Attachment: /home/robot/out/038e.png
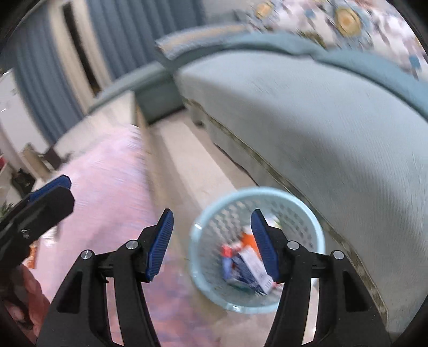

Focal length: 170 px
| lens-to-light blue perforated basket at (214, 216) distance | 37.5 centimetres. |
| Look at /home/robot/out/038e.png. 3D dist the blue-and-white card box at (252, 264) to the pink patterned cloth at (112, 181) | 36.8 centimetres. |
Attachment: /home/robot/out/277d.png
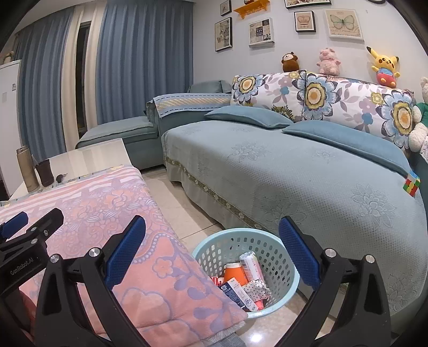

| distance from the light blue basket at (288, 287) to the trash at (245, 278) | 16.1 centimetres. |
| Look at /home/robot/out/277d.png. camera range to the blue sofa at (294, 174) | 42.5 centimetres. |
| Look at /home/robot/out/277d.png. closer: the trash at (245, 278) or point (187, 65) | The trash at (245, 278). |
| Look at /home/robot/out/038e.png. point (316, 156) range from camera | 27.4 centimetres. |
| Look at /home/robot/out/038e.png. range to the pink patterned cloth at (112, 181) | 27.3 centimetres. |
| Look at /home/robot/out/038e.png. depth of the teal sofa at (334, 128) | 23.1 centimetres. |
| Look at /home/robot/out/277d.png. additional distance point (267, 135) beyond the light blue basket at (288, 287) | 40.8 centimetres. |
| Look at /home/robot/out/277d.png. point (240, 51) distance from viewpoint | 141.5 centimetres. |
